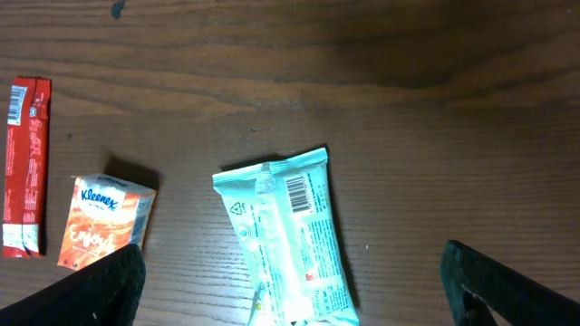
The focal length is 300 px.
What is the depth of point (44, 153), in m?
0.245
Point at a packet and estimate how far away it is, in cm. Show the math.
Location: (273, 191)
Edge pixels: (244, 254), (336, 237)
Span in pixels = √((336 − 244)² + (254 − 237)²) = 94 px
True span ≈ 6.7 cm
Depth = focal length × true span / span in pixels = 300 × 6.7 / 94 = 21.4 cm
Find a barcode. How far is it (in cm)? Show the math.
Location: (19, 91)
Edge pixels: (13, 124), (19, 86)
Span in pixels = √((19 − 13)² + (124 − 86)²) = 38 px
True span ≈ 3.2 cm
Depth = focal length × true span / span in pixels = 300 × 3.2 / 38 = 25.3 cm
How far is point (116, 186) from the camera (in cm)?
21.6
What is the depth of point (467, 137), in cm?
20.5
